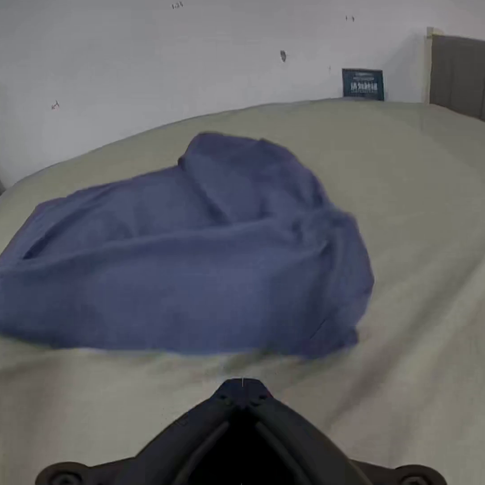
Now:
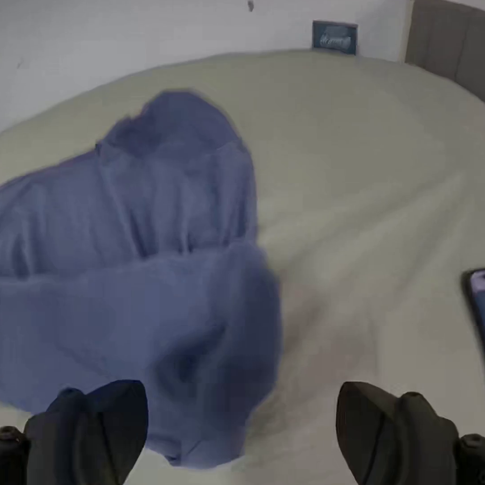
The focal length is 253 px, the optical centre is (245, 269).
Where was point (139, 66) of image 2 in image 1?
[175, 115]
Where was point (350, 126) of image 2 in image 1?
[415, 175]
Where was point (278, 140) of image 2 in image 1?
[358, 192]
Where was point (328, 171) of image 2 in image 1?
[414, 223]
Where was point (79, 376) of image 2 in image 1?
hidden
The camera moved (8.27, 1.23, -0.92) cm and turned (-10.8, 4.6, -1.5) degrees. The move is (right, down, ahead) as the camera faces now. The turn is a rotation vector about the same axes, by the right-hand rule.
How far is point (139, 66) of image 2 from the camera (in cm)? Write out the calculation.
Match in image 1: (175, 115)
Lens distortion: too large to triangulate
Depth ≈ 71.9 cm
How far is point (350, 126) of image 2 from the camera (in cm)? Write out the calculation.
Match in image 1: (415, 175)
Lens distortion: too large to triangulate
Depth ≈ 30.2 cm
